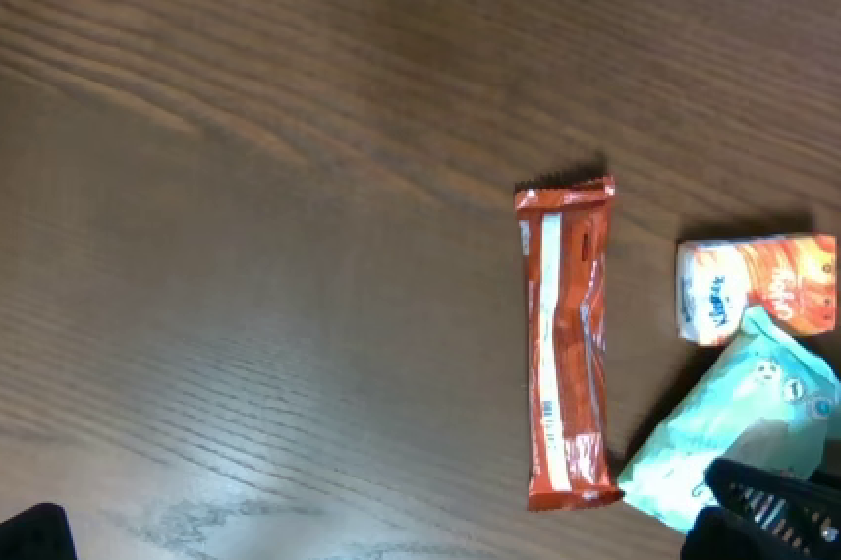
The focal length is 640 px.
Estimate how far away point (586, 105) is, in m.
0.349
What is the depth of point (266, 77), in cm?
34.4
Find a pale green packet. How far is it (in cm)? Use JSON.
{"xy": [767, 405], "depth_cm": 31.6}
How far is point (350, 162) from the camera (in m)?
0.349
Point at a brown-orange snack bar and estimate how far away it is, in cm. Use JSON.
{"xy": [564, 215], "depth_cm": 34.3}
